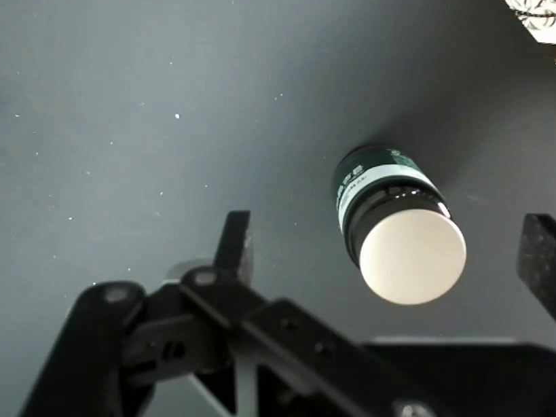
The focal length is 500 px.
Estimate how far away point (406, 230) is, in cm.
25.6
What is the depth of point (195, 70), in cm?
34.4
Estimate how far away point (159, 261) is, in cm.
39.1
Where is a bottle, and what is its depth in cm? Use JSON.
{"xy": [392, 193], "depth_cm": 27.5}
